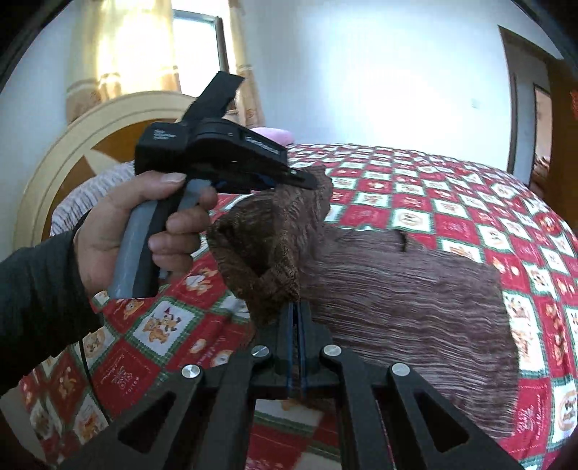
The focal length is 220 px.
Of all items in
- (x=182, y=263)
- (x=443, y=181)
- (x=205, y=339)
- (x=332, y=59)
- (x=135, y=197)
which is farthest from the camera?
(x=332, y=59)

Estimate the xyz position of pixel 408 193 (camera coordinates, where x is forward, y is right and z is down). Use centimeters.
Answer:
(49.2, 29.3, -13.8)

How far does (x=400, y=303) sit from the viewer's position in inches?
8.69

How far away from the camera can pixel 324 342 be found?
86mm

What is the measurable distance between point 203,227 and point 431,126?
7.013ft

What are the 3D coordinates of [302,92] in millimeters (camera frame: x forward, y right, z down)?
(1745, 110, -1496)

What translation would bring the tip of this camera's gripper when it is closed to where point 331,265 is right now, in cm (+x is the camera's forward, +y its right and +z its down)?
(16.8, 5.4, -1.3)

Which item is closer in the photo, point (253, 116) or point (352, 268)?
point (352, 268)

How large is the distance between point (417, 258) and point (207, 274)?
300mm

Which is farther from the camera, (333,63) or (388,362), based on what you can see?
(333,63)

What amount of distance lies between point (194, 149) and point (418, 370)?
0.26 m

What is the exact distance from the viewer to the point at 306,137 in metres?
2.00

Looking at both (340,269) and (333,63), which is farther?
(333,63)

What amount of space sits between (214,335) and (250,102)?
1806 mm

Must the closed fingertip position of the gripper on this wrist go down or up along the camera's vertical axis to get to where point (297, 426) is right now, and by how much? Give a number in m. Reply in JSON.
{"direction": "down", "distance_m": 0.107}

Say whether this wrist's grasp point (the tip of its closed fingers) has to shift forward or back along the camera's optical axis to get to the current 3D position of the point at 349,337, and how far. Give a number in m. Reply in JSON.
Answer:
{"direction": "forward", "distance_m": 0.072}

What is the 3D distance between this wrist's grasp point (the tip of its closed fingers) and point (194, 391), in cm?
8.2

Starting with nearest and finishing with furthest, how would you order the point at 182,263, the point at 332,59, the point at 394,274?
the point at 182,263 → the point at 394,274 → the point at 332,59

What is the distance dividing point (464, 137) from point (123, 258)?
232.1 cm

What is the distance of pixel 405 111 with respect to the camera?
150.4 centimetres

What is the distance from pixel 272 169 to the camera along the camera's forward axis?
179 mm

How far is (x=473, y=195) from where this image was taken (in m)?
0.47

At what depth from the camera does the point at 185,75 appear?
1035mm

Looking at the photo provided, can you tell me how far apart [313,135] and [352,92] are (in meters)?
0.59

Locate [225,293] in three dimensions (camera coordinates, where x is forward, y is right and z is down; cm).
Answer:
(27.6, -8.5, 5.9)

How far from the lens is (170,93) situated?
36.83 inches

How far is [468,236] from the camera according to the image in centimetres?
31.1
